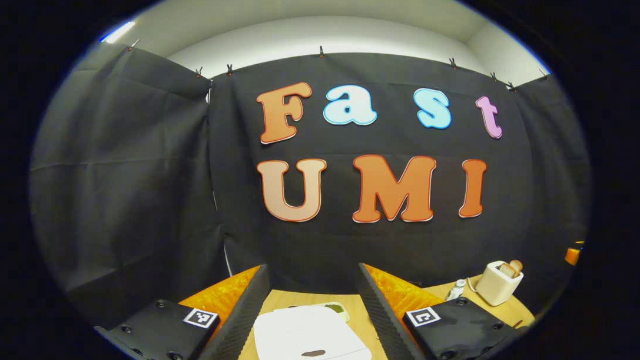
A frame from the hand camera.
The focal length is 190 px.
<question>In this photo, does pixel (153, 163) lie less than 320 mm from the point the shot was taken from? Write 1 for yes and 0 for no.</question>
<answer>0</answer>
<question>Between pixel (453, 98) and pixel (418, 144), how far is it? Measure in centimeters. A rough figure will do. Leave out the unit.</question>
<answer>38</answer>
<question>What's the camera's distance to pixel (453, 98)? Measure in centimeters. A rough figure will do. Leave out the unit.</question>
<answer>68</answer>
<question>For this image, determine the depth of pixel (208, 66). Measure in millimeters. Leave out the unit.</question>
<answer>849</answer>
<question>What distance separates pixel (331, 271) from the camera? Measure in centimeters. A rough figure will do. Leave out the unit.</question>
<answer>81</answer>
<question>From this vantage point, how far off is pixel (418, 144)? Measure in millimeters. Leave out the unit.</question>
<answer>724</answer>
